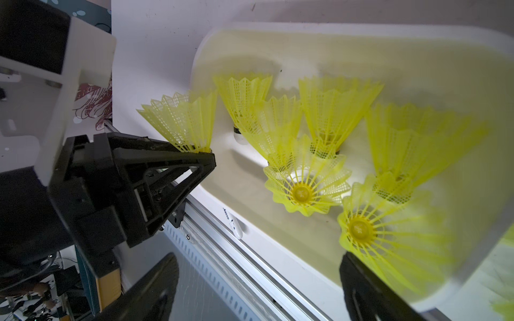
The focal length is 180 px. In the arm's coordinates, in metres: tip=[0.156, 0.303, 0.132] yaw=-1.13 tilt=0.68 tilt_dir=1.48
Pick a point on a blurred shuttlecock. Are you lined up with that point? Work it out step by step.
Blurred shuttlecock: at (375, 239)
Where the gripper would land if lowered vertically: (315, 203)
Gap right in the picture: about 0.050 m
Gap up in the picture: about -0.013 m
Picture right, in the arm's axes = (cos(yaw), sin(yaw)) = (cos(-1.13), sin(-1.13)) = (0.427, -0.904)
Picture up, in the arm's axes = (-sin(yaw), cos(yaw)) = (0.904, 0.427)
Move = gap right * picture right + gap up * picture up = 0.050 * (0.427, -0.904) + (-0.013) * (0.904, 0.427) = (0.010, -0.051) m
Target = tip + move = (0.156, 0.303) + (0.010, -0.051) = (0.166, 0.252) m
Length of the move = sqrt(0.010^2 + (-0.051)^2) = 0.052 m
Lined up (within 0.02 m)? 0.052 >= 0.02, so no
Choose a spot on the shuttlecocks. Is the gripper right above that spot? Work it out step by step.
Shuttlecocks: at (333, 108)
Where the gripper would land if lowered vertically: (315, 203)
Gap right in the picture: about 0.014 m
Gap up in the picture: about 0.083 m
Picture right, in the arm's axes = (cos(yaw), sin(yaw)) = (cos(-1.13), sin(-1.13)) = (0.427, -0.904)
Picture up, in the arm's axes = (-sin(yaw), cos(yaw)) = (0.904, 0.427)
Move = gap right * picture right + gap up * picture up = 0.014 * (0.427, -0.904) + 0.083 * (0.904, 0.427) = (0.081, 0.023) m
Target = tip + move = (0.156, 0.303) + (0.081, 0.023) = (0.237, 0.326) m
Length of the move = sqrt(0.081^2 + 0.023^2) = 0.084 m
Lined up (within 0.02 m)? 0.084 >= 0.02, so no
